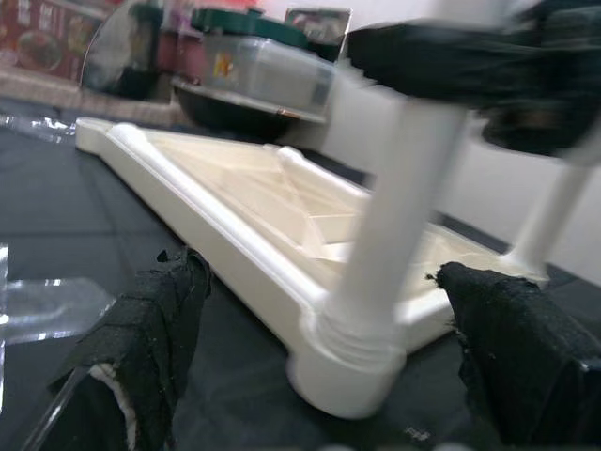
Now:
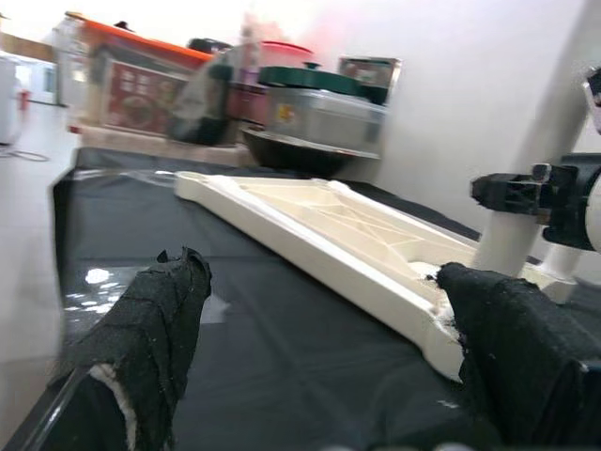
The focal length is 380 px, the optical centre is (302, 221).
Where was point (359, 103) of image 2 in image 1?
[306, 57]
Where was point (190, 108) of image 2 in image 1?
[109, 53]
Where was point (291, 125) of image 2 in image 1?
[230, 79]
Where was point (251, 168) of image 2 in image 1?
[183, 128]
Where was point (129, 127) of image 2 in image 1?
[29, 69]
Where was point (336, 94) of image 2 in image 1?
[281, 45]
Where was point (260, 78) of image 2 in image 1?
[194, 20]
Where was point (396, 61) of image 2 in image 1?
[349, 14]
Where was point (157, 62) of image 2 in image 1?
out of view
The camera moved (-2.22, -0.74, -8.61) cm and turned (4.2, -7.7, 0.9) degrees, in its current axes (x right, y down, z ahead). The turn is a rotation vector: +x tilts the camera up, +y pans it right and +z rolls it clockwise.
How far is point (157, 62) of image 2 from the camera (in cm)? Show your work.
Match in image 1: out of view, so can't triangulate
Estimated depth ≈ 106.6 cm
